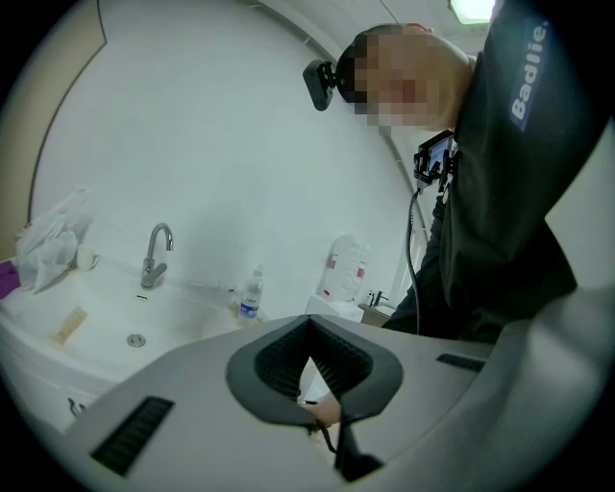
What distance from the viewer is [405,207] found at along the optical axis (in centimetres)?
202.0

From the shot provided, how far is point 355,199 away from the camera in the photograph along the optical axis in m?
1.217

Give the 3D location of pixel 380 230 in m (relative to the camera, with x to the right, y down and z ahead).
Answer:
(0.837, -0.204, 1.563)

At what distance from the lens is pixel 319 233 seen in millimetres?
1021

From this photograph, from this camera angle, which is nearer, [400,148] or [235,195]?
[235,195]

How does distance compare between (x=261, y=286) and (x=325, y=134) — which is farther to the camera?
(x=325, y=134)

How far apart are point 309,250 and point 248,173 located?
0.606m

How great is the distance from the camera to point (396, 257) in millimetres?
2025

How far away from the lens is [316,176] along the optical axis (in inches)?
36.44

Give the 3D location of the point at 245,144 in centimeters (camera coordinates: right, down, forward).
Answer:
(-31.1, -52.0, 60.7)

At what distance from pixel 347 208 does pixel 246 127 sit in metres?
0.918

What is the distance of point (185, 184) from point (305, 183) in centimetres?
65.6

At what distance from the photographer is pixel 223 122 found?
19.99 inches

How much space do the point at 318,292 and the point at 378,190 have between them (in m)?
1.247

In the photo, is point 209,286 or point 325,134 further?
point 325,134

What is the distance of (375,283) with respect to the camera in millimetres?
1710

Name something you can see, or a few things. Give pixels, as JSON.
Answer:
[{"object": "sink", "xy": [106, 322]}]

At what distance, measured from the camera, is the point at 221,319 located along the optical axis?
1.677 feet
